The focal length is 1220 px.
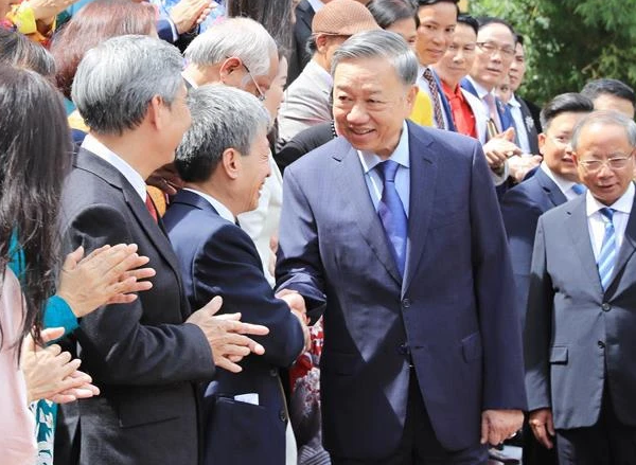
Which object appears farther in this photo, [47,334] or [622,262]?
[622,262]

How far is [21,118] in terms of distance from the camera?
265cm

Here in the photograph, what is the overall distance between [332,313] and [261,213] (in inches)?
21.9

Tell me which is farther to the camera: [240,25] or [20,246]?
[240,25]

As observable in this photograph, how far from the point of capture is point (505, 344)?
14.4ft

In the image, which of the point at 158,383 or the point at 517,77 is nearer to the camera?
the point at 158,383

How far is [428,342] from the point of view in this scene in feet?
14.1

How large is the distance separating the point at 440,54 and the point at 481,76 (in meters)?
0.94

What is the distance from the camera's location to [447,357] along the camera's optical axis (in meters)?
4.33

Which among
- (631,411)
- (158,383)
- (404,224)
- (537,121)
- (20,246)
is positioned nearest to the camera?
(20,246)

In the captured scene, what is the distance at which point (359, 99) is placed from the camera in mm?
4488

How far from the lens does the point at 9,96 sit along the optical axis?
267cm

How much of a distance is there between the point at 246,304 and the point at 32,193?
4.28ft

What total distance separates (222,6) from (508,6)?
663 centimetres

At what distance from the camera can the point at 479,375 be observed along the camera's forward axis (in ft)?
14.5

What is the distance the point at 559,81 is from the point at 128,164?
10.4m

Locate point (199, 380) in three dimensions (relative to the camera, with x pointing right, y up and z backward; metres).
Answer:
(-0.34, -0.43, -3.54)

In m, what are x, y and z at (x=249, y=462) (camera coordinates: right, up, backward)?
(-0.22, -0.73, -3.89)

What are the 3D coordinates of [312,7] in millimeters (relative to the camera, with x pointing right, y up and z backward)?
(-36, 1377, -7483)

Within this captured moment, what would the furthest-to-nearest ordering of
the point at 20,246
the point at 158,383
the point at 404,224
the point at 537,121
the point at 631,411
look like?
the point at 537,121 → the point at 631,411 → the point at 404,224 → the point at 158,383 → the point at 20,246

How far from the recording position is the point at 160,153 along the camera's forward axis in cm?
358

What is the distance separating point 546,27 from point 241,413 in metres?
9.87

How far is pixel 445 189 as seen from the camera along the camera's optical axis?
440 cm
